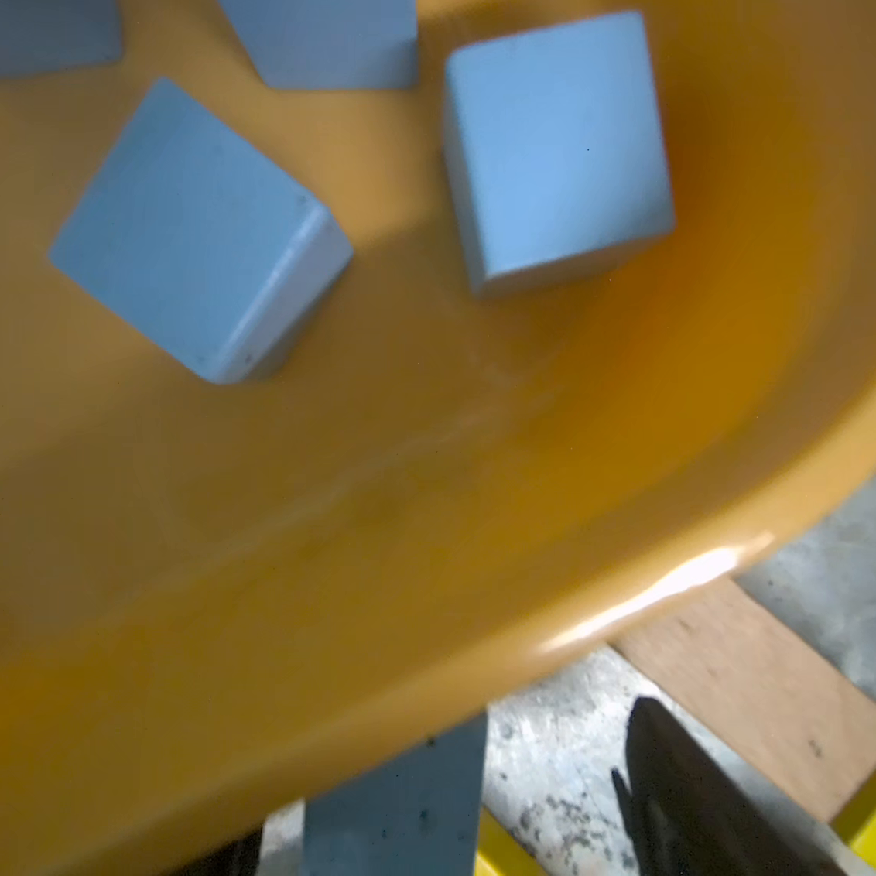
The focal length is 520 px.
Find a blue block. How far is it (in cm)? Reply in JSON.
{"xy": [318, 7], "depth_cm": 8.0}
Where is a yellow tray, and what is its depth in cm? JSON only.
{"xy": [96, 597], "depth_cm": 11.0}
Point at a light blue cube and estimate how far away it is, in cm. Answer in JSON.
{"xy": [200, 242], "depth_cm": 7.7}
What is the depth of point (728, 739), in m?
0.105
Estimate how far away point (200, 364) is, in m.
0.078
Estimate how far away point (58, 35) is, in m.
0.094
